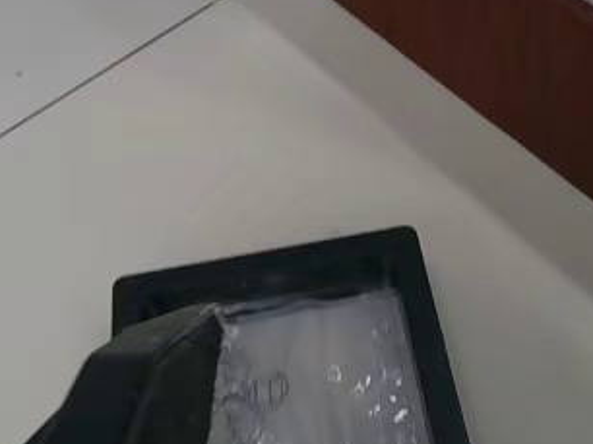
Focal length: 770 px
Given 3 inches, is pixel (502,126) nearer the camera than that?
Nope.

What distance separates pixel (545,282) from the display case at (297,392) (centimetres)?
6.4

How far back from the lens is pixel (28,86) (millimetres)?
244

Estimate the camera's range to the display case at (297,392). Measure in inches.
6.6

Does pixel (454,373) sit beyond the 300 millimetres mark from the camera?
Nope.

